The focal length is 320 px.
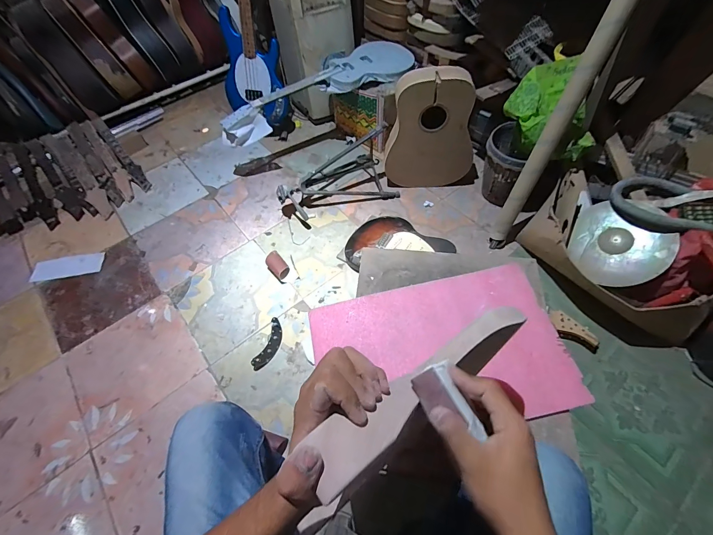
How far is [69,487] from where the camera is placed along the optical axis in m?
0.938

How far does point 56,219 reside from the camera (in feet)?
4.901

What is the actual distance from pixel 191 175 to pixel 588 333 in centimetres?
182.8

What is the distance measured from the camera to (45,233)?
1459mm

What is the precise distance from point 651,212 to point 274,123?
5.399 ft

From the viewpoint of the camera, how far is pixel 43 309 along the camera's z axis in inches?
49.54

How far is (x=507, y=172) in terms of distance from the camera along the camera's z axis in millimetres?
1292

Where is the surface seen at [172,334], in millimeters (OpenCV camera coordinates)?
(-678, 248, 1190)

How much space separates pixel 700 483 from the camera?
86.8 cm

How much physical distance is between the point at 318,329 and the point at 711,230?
1.142 m

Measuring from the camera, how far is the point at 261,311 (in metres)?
1.234

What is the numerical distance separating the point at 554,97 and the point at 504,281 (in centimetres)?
81.1

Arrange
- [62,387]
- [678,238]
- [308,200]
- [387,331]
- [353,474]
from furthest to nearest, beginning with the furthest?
1. [308,200]
2. [62,387]
3. [678,238]
4. [387,331]
5. [353,474]

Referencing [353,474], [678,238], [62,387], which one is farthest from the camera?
[62,387]

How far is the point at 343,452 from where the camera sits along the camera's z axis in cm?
23.8

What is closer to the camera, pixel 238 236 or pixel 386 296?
pixel 386 296

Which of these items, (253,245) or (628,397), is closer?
(628,397)

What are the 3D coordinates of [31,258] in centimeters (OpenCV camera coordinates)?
(-141.1, -3.7, 139.8)

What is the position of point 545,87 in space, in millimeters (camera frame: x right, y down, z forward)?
(671, -639, 1147)

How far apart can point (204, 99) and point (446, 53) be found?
1426 mm

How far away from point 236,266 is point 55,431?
76.8 cm

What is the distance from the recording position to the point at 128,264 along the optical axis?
1375mm

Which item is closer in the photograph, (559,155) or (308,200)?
(559,155)
